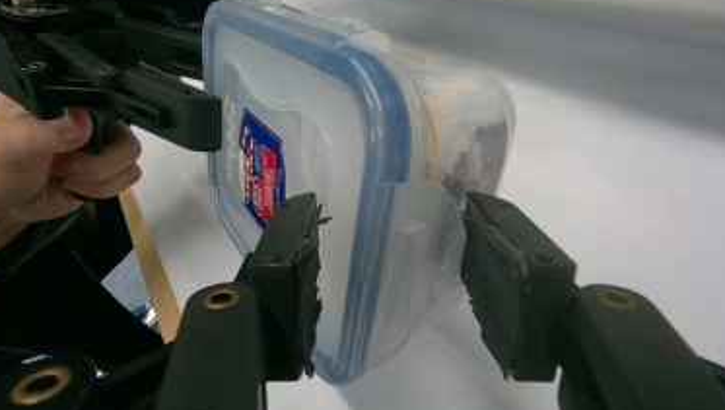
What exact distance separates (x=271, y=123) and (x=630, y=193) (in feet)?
0.450

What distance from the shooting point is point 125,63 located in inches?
8.29

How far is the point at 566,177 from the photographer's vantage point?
18.0 cm

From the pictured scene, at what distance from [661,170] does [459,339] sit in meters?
0.101

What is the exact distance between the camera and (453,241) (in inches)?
4.19

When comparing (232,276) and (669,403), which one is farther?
(232,276)

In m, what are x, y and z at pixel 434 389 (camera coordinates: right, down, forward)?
(0.028, 0.071, 0.164)

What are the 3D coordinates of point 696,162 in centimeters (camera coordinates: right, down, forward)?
(12.4, -1.6, 15.7)

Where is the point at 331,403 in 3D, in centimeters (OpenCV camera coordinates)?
(-1.3, 8.5, 18.2)

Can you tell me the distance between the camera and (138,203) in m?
0.354

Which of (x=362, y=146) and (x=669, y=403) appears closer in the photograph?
(x=669, y=403)

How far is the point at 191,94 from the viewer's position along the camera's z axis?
15.4 centimetres

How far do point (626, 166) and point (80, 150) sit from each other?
265 millimetres

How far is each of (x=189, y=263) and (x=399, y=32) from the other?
0.214 meters

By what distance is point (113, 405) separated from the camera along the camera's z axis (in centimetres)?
5.7

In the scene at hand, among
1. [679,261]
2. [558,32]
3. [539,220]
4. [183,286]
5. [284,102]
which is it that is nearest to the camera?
[284,102]

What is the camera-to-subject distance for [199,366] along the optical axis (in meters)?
0.053

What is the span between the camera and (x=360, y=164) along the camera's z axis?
8.7 centimetres

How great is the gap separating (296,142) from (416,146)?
42 millimetres

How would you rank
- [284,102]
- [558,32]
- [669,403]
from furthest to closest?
[558,32], [284,102], [669,403]

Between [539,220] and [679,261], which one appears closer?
[679,261]

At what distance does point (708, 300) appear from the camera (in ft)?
0.446
